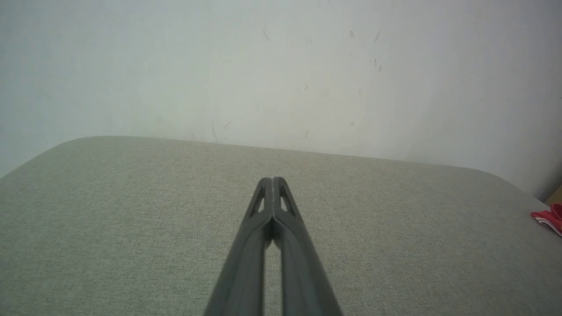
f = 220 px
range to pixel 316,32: 49.6 cm.
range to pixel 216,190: 30.5 cm.
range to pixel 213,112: 58.5 cm.
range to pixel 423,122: 63.0 cm.
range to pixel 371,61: 53.5 cm.
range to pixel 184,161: 37.3 cm.
